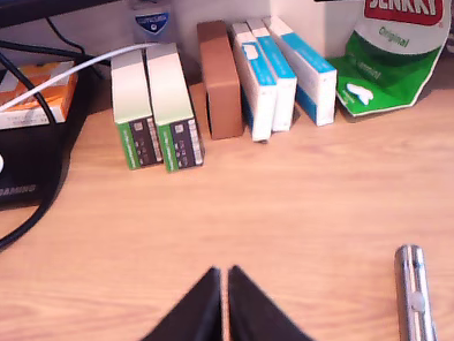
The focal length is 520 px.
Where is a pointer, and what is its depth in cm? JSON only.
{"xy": [417, 318], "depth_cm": 27.6}
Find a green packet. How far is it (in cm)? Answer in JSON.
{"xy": [388, 72], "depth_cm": 49.8}
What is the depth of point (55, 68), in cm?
54.4
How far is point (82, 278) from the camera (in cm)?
35.6
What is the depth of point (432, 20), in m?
0.458
